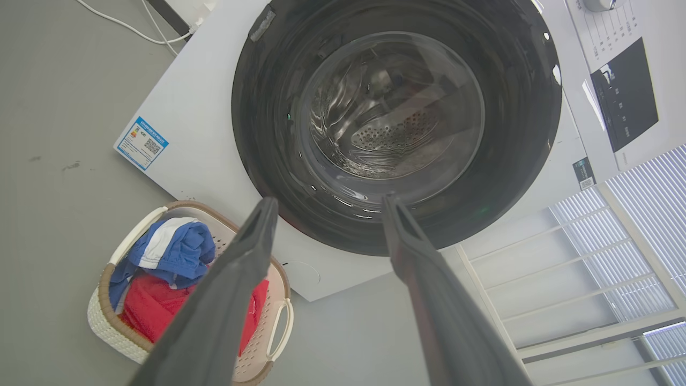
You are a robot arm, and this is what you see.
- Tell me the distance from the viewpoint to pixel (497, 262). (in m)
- Maybe 1.708 metres.
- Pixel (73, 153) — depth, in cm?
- That's 48.8 centimetres.
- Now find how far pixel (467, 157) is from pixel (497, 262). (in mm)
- It comes to 1607 millimetres.
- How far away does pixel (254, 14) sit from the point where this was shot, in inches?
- Roughly 14.2 inches.
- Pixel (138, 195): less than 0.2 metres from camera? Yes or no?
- No.
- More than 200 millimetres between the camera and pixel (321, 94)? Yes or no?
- Yes.
